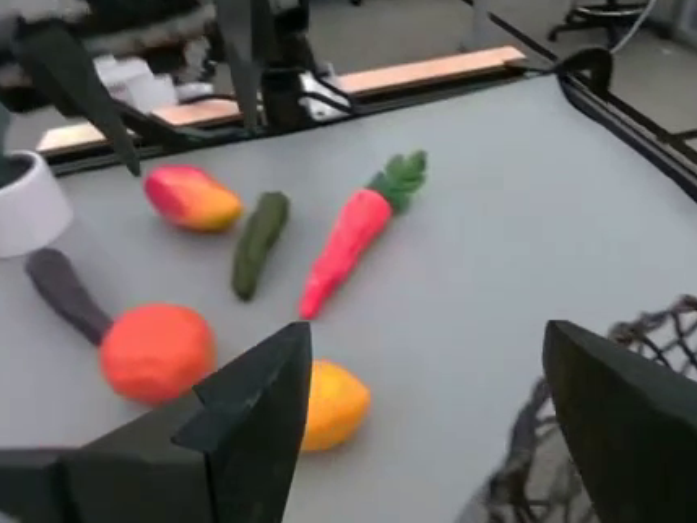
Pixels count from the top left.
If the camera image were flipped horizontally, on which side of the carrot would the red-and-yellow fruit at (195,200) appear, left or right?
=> right
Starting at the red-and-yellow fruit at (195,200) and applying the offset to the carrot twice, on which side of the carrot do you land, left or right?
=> right
